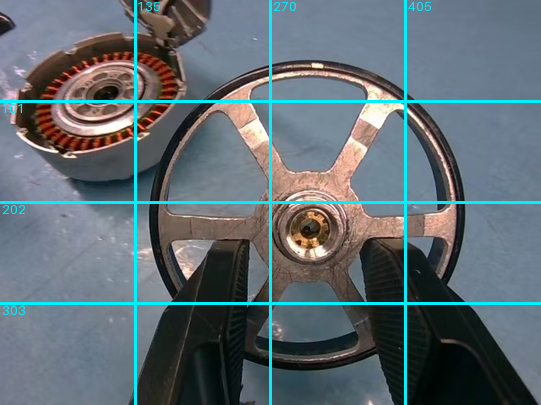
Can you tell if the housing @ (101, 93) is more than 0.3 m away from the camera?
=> no
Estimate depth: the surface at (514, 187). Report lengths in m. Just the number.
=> 0.187
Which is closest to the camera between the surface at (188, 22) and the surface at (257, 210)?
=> surface at (257, 210)
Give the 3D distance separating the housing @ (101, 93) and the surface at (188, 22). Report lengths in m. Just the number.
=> 0.071
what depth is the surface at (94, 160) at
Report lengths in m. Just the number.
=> 0.172
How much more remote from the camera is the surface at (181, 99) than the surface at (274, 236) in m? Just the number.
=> 0.101
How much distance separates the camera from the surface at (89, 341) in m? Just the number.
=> 0.152
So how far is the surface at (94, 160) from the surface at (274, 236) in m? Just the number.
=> 0.127
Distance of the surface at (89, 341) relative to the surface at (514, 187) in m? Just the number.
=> 0.235
